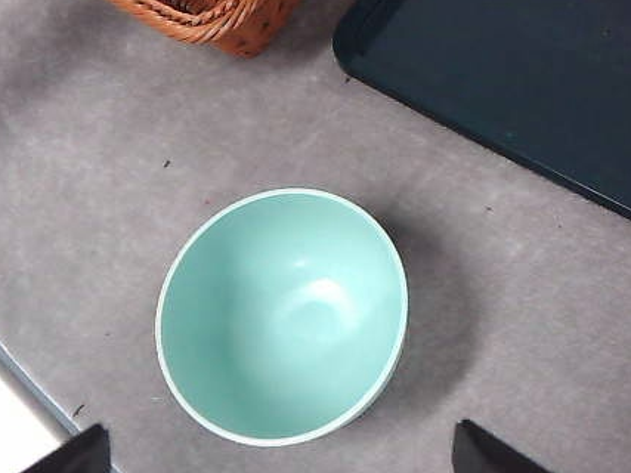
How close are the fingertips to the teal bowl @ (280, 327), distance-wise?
8.9 inches.
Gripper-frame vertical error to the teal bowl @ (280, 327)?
Down: 3.0 inches.
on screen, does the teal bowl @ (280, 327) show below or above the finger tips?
Above.
